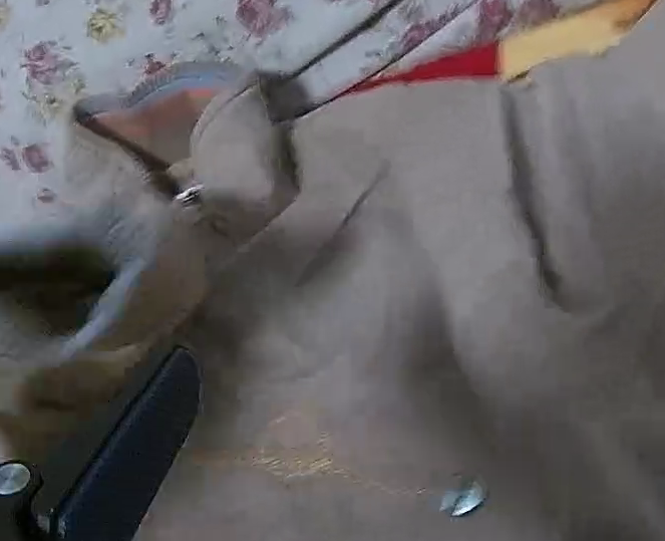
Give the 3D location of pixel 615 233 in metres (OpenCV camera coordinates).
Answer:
(0.092, -0.010, 0.187)

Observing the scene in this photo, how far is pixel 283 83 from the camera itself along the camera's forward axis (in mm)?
336

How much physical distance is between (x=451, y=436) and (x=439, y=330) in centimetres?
4.0

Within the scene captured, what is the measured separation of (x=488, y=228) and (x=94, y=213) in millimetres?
243

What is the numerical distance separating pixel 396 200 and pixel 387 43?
11.2 centimetres

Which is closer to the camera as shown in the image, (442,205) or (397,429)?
(397,429)

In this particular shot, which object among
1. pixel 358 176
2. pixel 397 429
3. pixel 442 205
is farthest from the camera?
pixel 358 176

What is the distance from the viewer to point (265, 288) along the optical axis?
267 mm

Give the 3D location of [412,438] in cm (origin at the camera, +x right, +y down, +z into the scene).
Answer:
(2.5, 5.6, 19.9)

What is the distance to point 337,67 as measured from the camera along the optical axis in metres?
0.331

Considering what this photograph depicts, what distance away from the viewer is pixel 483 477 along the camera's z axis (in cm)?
17.9

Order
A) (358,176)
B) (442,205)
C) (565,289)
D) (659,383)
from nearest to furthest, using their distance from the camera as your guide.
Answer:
(659,383) < (565,289) < (442,205) < (358,176)

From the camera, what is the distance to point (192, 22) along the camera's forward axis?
1.075 feet

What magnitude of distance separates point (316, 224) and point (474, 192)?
0.249 feet

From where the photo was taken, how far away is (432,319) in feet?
0.720

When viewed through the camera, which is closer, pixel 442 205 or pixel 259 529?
pixel 259 529

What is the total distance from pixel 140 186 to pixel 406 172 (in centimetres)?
16.6

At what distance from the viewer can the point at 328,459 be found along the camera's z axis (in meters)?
0.210

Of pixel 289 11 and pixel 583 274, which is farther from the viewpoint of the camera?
pixel 289 11

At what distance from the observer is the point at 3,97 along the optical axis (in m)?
0.378

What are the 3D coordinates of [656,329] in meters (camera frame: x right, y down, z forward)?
(0.092, 0.020, 0.161)

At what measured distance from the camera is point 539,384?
174mm

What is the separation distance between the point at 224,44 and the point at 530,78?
17.4 centimetres
